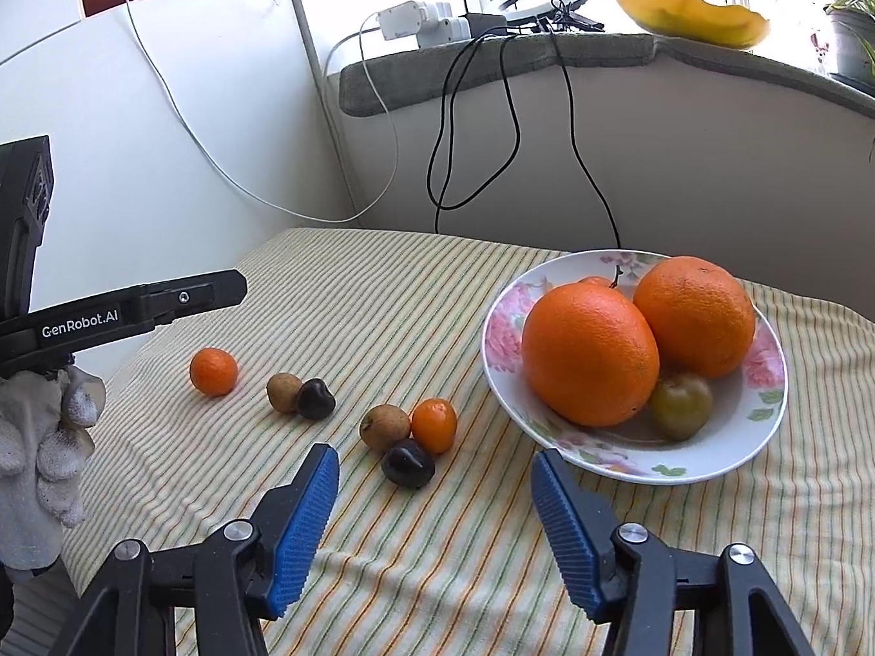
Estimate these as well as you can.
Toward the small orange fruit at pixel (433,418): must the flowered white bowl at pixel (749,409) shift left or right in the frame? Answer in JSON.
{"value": "left"}
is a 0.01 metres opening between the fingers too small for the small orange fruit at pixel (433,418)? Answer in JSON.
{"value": true}
